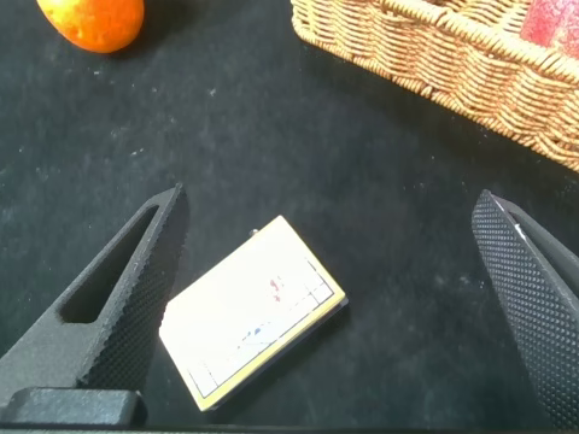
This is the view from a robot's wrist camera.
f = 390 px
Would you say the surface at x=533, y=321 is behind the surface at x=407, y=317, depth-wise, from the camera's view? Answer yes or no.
No
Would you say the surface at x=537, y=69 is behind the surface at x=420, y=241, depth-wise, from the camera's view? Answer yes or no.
No
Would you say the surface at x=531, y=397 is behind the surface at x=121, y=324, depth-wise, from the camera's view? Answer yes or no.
Yes
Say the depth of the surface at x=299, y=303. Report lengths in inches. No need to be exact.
Somewhere near 8 inches.
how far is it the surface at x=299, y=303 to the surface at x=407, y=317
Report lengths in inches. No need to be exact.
~2 inches
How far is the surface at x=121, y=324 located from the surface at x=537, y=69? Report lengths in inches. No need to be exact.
approx 8 inches
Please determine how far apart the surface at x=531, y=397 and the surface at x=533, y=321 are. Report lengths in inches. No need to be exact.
They're about 5 inches apart.
